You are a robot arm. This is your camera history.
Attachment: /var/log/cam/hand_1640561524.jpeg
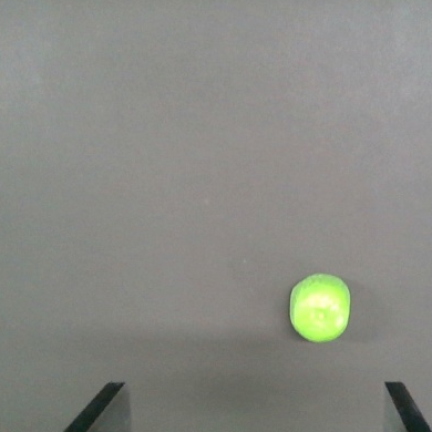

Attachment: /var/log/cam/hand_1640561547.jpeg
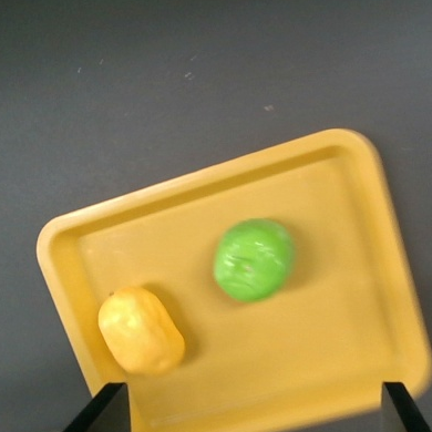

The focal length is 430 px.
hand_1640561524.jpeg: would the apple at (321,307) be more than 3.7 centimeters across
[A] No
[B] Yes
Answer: B
